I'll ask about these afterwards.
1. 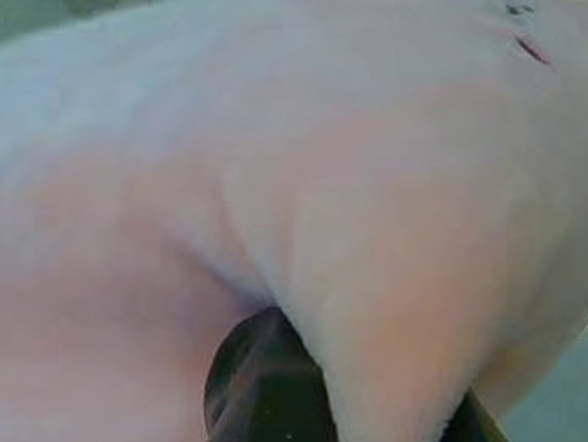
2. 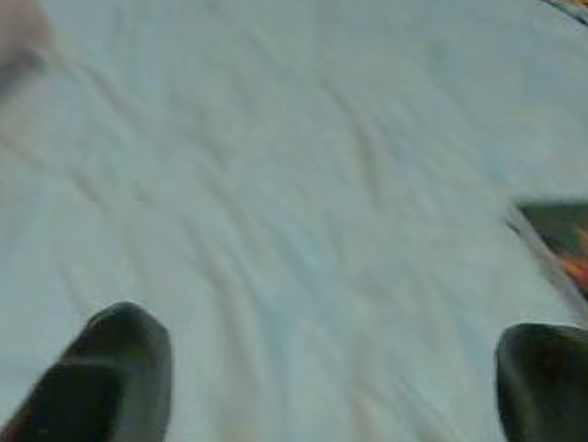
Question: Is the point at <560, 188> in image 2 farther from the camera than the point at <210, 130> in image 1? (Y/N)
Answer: Y

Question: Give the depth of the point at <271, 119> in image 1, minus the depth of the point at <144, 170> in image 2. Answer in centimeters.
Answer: -26.7 centimetres

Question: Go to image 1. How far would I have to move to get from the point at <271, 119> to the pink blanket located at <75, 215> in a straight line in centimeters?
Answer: Roughly 3.9 centimetres

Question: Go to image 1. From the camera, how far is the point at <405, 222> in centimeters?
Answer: Roughly 7.4 centimetres

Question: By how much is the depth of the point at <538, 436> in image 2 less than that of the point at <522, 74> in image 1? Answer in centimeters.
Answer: 2.9 centimetres

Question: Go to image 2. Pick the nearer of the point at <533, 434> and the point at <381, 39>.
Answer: The point at <533, 434>

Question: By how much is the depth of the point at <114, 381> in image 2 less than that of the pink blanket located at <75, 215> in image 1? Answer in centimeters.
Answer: 4.4 centimetres

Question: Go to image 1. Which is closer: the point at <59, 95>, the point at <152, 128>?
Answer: The point at <152, 128>

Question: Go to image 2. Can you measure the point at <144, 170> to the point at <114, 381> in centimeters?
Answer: Roughly 30.3 centimetres

